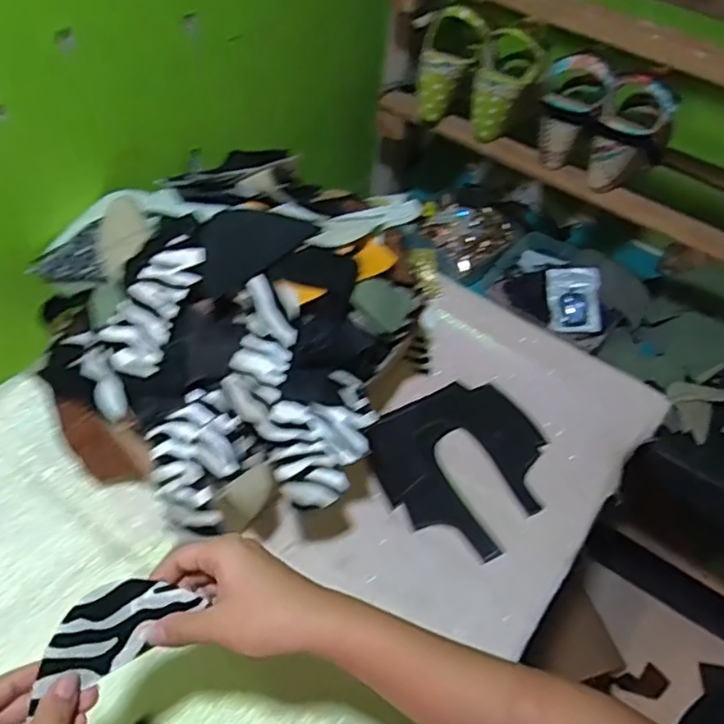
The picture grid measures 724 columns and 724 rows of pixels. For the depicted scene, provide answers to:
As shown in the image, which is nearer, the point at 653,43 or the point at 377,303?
the point at 377,303

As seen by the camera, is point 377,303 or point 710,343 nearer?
point 377,303

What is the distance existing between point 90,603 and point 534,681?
266 mm

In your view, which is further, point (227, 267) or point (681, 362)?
point (681, 362)

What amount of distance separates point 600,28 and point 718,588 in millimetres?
990

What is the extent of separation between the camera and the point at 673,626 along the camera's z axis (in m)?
1.340

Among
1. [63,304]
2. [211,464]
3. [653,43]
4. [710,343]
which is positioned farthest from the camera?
[710,343]

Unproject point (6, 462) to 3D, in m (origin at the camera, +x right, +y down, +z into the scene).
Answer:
(-0.371, 0.105, 0.664)

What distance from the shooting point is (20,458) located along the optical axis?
2.193 ft

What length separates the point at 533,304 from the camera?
0.951 metres

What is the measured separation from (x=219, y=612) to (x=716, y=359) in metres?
0.827

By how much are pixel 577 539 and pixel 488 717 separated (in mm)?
325

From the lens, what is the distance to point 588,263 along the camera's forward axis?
97.4 cm

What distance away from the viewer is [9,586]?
1.908ft

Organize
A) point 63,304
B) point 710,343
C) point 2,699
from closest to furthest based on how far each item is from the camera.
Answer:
point 2,699 → point 63,304 → point 710,343

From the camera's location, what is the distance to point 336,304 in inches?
22.05

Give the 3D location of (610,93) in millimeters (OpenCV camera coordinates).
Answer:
(293, -317, 750)

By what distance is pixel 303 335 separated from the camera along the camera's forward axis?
55.7 centimetres

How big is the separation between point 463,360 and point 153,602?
47.9 centimetres

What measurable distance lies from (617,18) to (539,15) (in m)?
0.100

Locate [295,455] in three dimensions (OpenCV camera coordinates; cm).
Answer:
(-5.8, 8.0, 54.8)

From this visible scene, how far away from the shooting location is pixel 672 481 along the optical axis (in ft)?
2.897

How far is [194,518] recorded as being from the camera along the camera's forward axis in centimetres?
52.8
